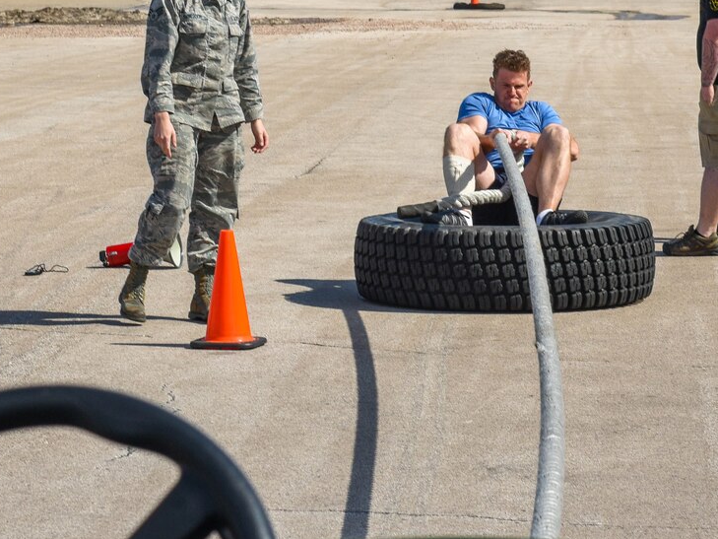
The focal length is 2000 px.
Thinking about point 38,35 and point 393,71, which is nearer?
point 393,71

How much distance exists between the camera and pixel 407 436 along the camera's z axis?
6.55 m

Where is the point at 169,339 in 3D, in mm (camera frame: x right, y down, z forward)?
(-778, 288, 8279)

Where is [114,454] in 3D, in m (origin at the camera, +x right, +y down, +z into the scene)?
(-0.77, 0.58, 6.33)

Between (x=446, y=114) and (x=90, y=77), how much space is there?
590cm

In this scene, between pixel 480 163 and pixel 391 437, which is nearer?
pixel 391 437

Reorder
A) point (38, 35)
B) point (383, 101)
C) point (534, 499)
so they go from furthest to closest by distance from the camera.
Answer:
point (38, 35), point (383, 101), point (534, 499)

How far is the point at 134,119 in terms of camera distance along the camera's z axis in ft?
57.4

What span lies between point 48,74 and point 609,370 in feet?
52.9

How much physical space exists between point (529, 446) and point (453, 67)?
17709 mm

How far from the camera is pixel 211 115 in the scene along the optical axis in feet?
28.2

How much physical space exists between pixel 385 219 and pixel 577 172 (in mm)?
4581

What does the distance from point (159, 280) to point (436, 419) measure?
324 cm

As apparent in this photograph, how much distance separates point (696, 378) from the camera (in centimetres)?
744

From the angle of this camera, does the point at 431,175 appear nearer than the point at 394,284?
No

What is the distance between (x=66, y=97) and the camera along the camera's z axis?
19796mm

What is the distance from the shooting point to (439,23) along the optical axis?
34.5 m

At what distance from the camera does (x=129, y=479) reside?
6.05 m

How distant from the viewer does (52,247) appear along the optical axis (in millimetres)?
10554

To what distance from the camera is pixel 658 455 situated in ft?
20.7

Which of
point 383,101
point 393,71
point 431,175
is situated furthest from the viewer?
point 393,71

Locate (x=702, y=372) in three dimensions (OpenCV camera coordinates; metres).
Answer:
(1.30, 0.39, 7.53)

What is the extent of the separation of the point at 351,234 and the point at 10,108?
8129 millimetres
